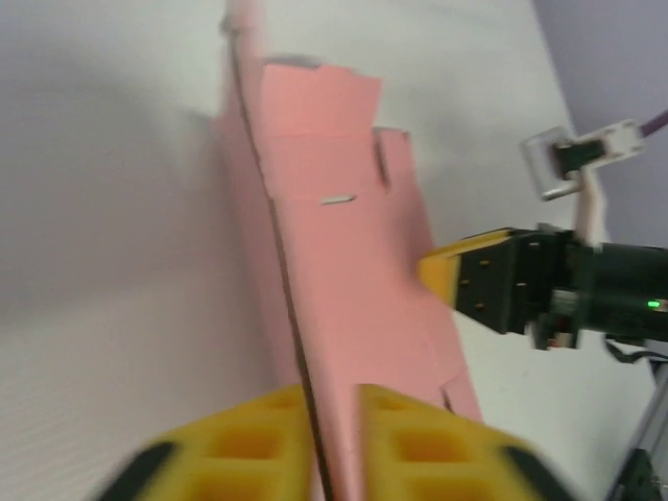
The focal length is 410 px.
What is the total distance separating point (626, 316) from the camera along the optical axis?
8.82 inches

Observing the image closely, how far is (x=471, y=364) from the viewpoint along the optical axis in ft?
1.06

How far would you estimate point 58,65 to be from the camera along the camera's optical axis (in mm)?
183

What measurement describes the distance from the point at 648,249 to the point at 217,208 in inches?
9.44

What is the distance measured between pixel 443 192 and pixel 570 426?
26.8 centimetres

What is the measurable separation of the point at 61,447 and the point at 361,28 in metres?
0.33

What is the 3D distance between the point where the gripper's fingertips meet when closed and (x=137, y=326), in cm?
12.5

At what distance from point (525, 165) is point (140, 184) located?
1.335 ft

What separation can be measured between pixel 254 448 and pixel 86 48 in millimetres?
205

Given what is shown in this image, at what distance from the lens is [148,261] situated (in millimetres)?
190

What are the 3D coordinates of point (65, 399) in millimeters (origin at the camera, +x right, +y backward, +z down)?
(-105, -160, 59)

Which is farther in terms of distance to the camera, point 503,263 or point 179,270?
point 503,263

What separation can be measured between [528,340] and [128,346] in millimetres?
346

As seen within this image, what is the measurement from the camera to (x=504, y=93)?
0.46 m

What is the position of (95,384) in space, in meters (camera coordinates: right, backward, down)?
(-0.097, -0.167, 0.055)

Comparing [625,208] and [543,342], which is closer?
[543,342]

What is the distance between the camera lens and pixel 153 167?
201 mm

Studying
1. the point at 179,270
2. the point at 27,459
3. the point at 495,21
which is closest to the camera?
the point at 27,459

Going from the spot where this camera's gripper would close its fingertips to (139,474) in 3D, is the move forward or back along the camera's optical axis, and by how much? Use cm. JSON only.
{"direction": "back", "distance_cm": 3.6}

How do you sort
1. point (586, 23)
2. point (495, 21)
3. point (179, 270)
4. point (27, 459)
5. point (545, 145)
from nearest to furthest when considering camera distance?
point (27, 459)
point (179, 270)
point (545, 145)
point (495, 21)
point (586, 23)

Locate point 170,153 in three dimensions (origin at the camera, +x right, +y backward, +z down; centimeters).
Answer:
(-8.1, -20.7, -4.9)

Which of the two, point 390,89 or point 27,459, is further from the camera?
point 390,89

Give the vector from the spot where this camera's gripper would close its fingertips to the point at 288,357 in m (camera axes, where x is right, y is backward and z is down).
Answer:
(-0.025, -0.131, 0.024)

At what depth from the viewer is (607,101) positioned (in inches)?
22.92

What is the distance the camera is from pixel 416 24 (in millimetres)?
374

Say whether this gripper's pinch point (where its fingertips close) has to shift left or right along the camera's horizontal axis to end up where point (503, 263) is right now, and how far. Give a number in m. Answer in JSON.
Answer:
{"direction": "right", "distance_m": 0.097}

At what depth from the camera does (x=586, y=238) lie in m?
0.23
